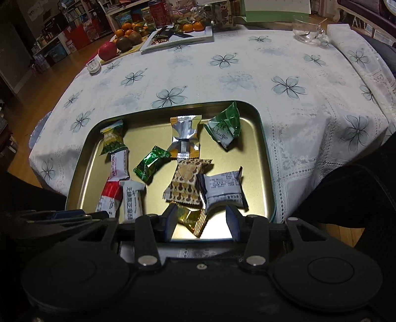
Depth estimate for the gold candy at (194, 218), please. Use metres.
approx. 0.214 m
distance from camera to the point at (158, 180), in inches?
approx. 10.5 in
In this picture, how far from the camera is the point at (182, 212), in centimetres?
approx. 21.5 cm
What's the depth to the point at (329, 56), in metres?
approx. 0.383 m
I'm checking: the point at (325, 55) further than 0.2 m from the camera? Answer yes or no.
yes
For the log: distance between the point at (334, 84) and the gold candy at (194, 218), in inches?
approx. 16.2 in
